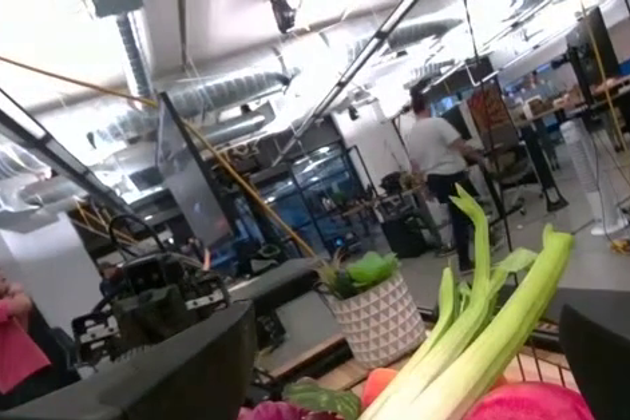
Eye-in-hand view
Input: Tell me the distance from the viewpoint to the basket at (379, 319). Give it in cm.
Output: 67.3 centimetres.
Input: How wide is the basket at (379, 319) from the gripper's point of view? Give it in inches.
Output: 4.8 inches.
